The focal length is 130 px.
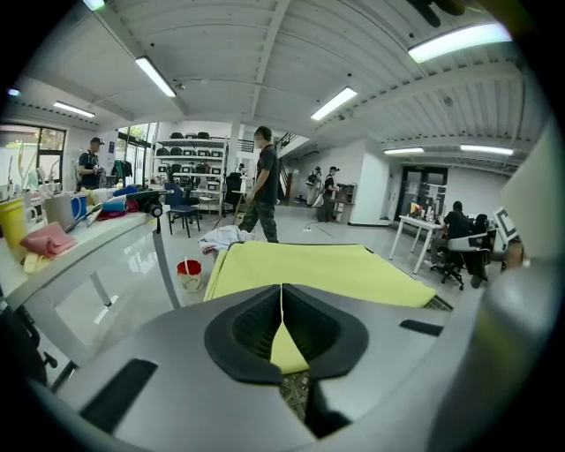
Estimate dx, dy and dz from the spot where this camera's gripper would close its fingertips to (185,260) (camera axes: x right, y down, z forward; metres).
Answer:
(-0.723, 0.250, 0.751)

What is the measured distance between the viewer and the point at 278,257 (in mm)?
417

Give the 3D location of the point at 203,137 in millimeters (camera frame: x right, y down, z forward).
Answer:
(-1874, -2051, 2667)

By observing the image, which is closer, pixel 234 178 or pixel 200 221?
pixel 200 221

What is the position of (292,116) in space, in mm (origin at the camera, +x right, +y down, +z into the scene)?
(330, -2780, 2970)

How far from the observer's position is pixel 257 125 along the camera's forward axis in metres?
3.228

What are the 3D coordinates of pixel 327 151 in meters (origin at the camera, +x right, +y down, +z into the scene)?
(1.894, -2.815, 4.844)

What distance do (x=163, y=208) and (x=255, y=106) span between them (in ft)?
10.435

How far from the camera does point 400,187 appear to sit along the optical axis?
13.273ft

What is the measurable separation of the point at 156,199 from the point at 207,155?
3.180 metres

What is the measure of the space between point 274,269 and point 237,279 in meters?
0.106

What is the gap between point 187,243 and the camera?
1626 millimetres

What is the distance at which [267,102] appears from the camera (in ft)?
8.021

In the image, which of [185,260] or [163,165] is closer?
[185,260]

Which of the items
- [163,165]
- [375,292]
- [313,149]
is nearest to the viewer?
[375,292]

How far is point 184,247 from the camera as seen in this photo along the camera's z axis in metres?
1.510

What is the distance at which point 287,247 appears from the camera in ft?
1.608

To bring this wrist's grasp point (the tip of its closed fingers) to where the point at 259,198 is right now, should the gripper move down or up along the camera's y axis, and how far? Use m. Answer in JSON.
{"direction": "up", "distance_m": 0.313}

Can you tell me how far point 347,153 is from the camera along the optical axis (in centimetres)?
390.5

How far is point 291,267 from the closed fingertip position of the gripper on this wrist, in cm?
27.9

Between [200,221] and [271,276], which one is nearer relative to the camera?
[271,276]

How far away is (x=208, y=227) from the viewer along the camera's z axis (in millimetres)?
2297

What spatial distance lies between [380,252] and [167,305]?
10.106ft

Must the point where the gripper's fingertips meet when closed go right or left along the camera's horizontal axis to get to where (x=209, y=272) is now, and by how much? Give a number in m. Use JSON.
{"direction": "left", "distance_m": 0.718}

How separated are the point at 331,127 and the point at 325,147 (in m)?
2.040

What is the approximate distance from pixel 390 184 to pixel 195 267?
5998mm

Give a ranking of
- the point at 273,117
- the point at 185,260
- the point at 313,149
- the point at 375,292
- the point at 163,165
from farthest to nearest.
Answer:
the point at 313,149, the point at 273,117, the point at 163,165, the point at 185,260, the point at 375,292
